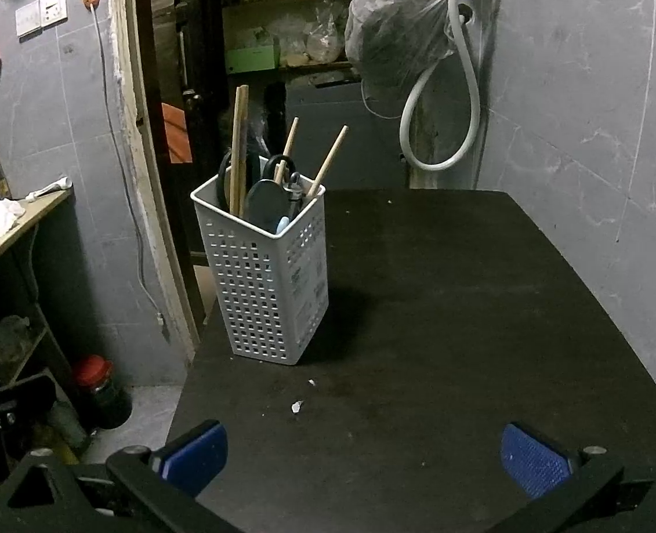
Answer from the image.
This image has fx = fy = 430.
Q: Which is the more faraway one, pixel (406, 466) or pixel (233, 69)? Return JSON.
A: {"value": "pixel (233, 69)"}
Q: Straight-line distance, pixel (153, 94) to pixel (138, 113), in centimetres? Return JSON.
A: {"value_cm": 9.6}
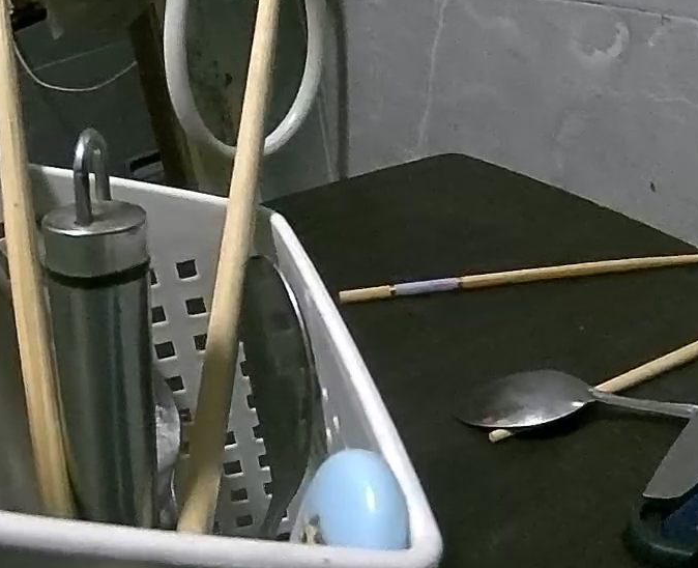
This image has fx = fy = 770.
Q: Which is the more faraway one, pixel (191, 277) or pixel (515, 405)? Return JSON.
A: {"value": "pixel (515, 405)"}
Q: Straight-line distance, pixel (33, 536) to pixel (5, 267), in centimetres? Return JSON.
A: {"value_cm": 11.8}
